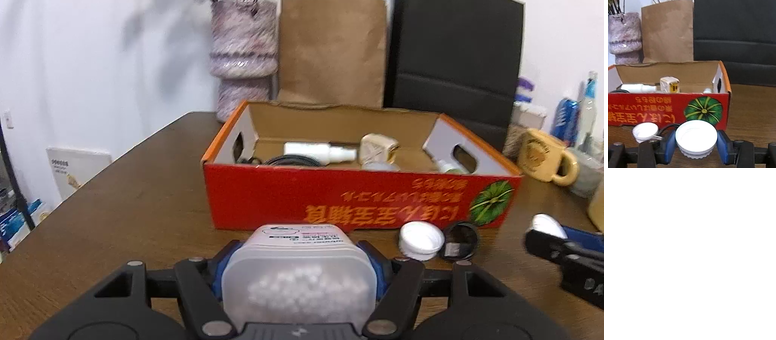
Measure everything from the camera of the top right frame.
Operator: Verify: width of the white round lid near 696,139 > 20 millimeters? Answer yes or no.
Robot: yes
Operator: Which of the two, the white round lid near 696,139 or the red cardboard box near 648,110, is further from the camera?
Robot: the red cardboard box
Operator: What distance separates the red cardboard box near 648,110 from the white round lid near 696,139 (millimeters)?
Robot: 148 millimeters
